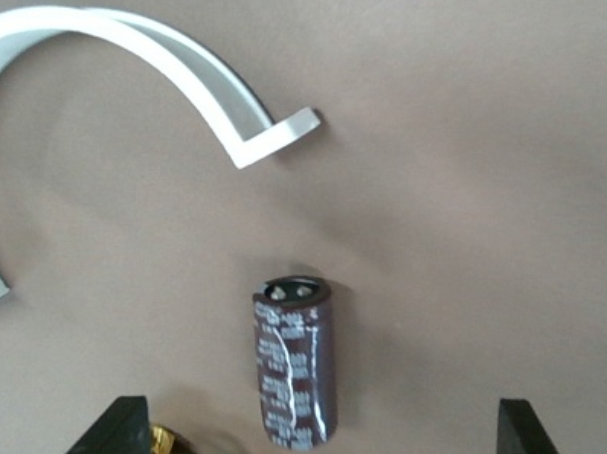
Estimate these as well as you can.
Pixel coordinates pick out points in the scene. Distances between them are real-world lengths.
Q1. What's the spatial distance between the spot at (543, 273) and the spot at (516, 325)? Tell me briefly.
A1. 2.3 centimeters

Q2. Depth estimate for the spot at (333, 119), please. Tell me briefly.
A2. 21.4 centimeters or so.

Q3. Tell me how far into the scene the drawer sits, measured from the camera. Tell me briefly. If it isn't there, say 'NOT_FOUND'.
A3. NOT_FOUND

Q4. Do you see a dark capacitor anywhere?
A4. yes

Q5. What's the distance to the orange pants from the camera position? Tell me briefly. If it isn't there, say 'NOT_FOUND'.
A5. NOT_FOUND

